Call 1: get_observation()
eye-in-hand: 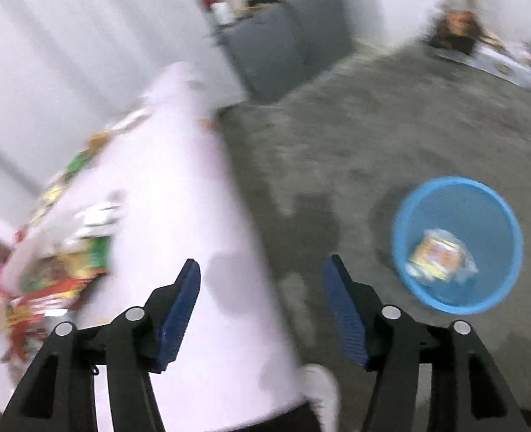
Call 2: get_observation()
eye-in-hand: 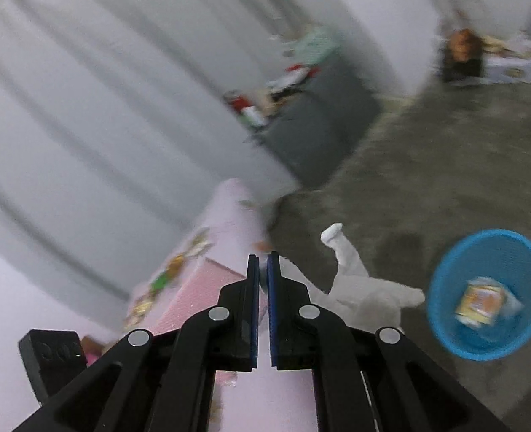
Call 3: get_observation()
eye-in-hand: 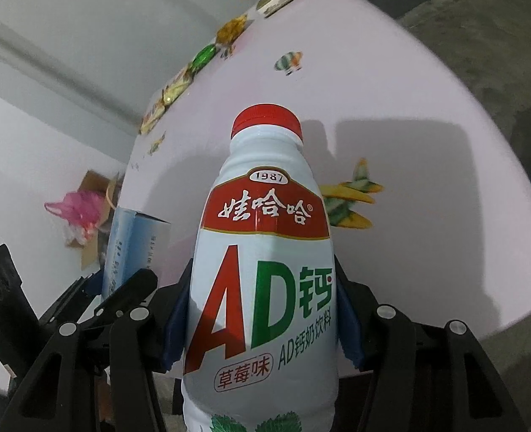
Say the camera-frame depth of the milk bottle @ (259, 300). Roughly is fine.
80 mm
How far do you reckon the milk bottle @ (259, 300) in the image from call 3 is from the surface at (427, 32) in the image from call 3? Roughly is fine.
1065 mm
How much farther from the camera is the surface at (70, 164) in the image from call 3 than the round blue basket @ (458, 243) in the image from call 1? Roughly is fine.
727 mm
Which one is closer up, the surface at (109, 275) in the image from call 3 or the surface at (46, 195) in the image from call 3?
the surface at (109, 275) in the image from call 3
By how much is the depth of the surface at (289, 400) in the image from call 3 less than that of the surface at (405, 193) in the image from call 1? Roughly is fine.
571 mm
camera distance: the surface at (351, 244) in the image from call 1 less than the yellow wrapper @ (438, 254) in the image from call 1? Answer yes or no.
no
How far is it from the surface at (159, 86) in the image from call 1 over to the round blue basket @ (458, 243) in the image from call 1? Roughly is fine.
742 mm
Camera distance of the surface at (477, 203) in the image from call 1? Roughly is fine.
385 mm
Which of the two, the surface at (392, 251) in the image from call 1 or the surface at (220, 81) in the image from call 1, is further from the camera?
the surface at (220, 81) in the image from call 1
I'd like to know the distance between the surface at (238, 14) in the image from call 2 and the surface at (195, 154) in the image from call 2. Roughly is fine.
762 mm
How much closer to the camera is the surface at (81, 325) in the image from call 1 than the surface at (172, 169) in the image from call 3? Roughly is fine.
154 mm
